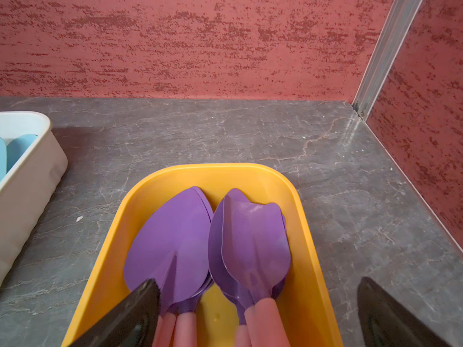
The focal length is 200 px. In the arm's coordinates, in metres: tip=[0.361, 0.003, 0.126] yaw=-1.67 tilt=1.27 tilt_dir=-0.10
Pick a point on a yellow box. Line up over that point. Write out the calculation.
Yellow box: at (304, 302)
Where the gripper would land: (253, 328)
Error right in the picture ≈ 0.041 m
Error up in the picture ≈ 0.018 m
Picture right, in the arm's axes = (cos(yaw), sin(yaw)) = (cos(-1.67), sin(-1.67)) = (-0.099, -0.995)
Picture up, in the arm's axes = (-sin(yaw), cos(yaw)) = (0.995, -0.099)
Move = error right × picture right + error up × picture up = 0.041 × (-0.099, -0.995) + 0.018 × (0.995, -0.099) = (0.014, -0.043) m
New position = tip + move = (0.361, 0.003) + (0.014, -0.043) = (0.375, -0.040) m
Distance to move = √(0.014² + (-0.043)²) = 0.045 m
Lined up to begin with (within 0.02 m)? 0.045 ≥ 0.02, so no
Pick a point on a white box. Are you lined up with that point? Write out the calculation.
White box: at (16, 194)
Where the gripper would land: (253, 328)
Error right in the picture ≈ -0.238 m
Error up in the picture ≈ 0.096 m
Picture right, in the arm's axes = (cos(yaw), sin(yaw)) = (cos(-1.67), sin(-1.67)) = (-0.099, -0.995)
Picture up, in the arm's axes = (-sin(yaw), cos(yaw)) = (0.995, -0.099)
Move = error right × picture right + error up × picture up = -0.238 × (-0.099, -0.995) + 0.096 × (0.995, -0.099) = (0.119, 0.227) m
New position = tip + move = (0.361, 0.003) + (0.119, 0.227) = (0.480, 0.230) m
Distance to move = √(0.119² + 0.227²) = 0.256 m
Lined up (within 0.02 m)? 0.256 ≥ 0.02, so no
